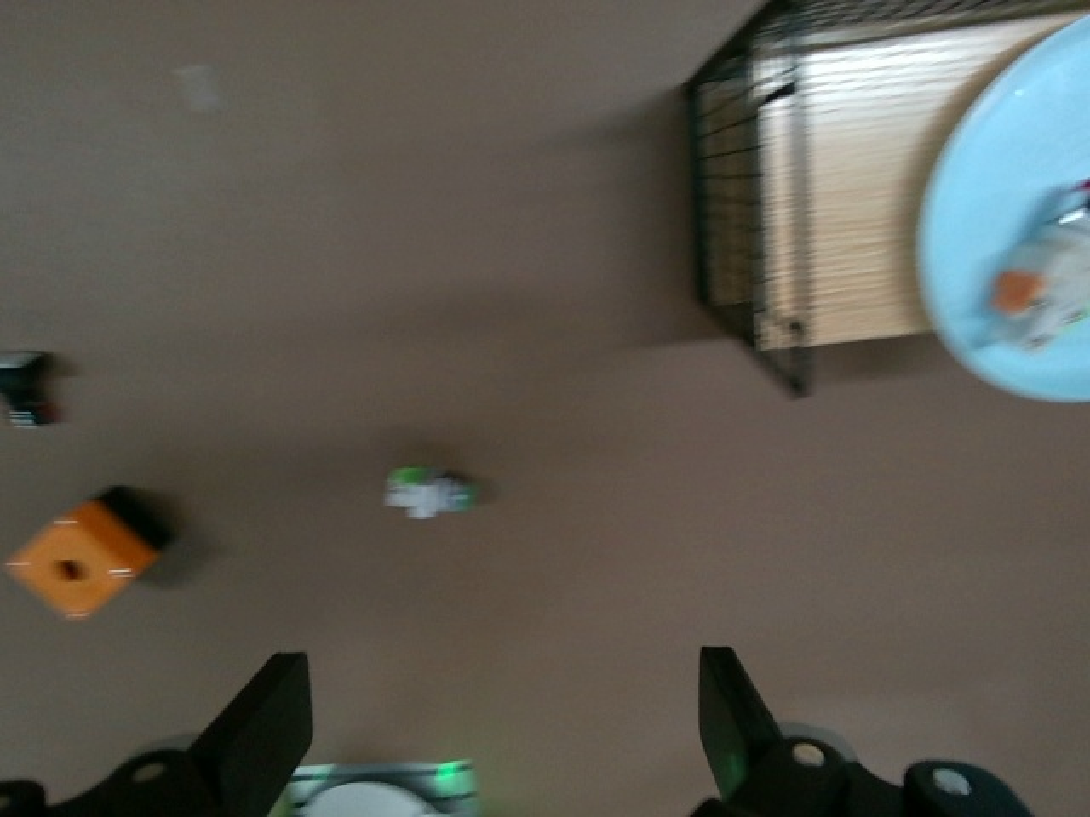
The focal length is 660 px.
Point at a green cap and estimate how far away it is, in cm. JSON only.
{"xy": [426, 492], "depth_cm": 53.9}
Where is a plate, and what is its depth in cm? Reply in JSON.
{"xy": [997, 256], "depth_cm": 33.5}
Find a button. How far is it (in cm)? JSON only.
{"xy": [1036, 288], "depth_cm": 32.6}
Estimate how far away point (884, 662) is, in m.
0.622
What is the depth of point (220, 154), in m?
0.488
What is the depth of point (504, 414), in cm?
55.1
